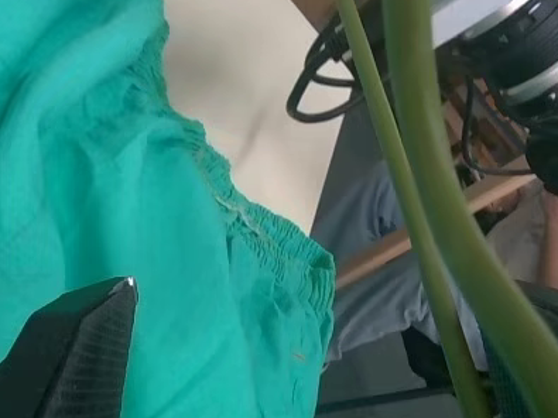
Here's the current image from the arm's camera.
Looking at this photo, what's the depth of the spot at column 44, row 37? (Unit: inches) 8.7
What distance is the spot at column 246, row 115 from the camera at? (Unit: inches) 15.6
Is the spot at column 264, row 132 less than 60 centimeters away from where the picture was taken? Yes
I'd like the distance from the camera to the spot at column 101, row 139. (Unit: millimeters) 233
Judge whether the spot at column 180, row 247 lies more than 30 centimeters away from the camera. No
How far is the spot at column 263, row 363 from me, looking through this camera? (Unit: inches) 10.2
